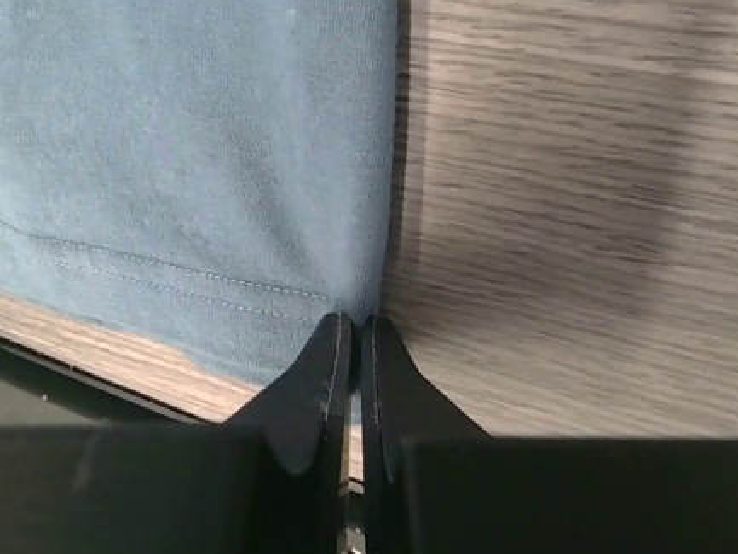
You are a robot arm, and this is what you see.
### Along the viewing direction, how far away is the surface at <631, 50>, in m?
0.10 m from the camera.

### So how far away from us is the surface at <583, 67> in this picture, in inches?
Depth: 4 in.

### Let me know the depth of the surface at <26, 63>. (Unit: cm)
About 16 cm.

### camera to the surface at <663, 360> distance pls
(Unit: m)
Estimated at 0.12 m.

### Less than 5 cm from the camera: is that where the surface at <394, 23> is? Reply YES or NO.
NO

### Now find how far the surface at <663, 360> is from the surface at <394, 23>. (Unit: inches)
Estimated: 3 in.

